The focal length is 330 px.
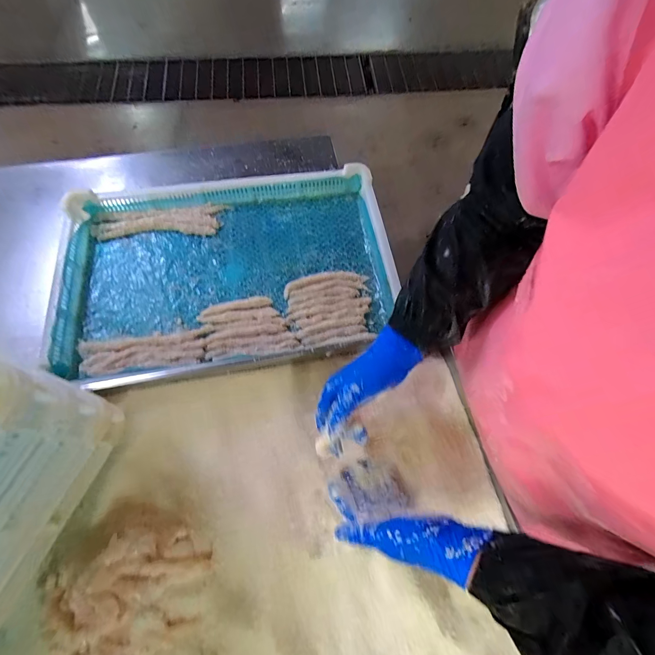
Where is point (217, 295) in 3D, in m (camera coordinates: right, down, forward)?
(-0.201, -0.059, 0.612)

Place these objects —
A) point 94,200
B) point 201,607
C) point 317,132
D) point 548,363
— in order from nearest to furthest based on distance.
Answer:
point 548,363 < point 201,607 < point 94,200 < point 317,132

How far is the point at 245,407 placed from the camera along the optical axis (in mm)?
511

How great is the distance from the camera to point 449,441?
46.7cm

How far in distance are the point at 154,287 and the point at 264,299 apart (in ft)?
0.693

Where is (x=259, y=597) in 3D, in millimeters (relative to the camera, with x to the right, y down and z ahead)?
(-83, 332, 410)

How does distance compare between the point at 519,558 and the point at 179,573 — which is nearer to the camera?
the point at 519,558

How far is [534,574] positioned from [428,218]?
2.054 metres

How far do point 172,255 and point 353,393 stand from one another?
0.469 meters

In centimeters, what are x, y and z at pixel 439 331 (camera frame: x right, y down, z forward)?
(12.9, 0.4, 38.6)

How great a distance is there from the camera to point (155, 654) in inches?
15.47

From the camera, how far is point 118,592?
1.318 ft

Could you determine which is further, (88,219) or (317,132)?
(317,132)

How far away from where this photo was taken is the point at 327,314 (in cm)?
58.8

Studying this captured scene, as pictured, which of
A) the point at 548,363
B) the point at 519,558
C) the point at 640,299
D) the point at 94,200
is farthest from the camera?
the point at 94,200

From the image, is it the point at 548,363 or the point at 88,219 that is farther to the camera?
the point at 88,219

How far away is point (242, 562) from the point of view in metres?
0.426

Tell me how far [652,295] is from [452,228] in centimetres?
23.0

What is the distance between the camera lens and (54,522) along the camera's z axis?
0.387 m

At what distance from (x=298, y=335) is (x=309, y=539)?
29.8cm

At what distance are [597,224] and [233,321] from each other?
504mm

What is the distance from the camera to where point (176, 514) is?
1.526 feet

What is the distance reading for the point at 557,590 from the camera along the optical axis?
275 millimetres
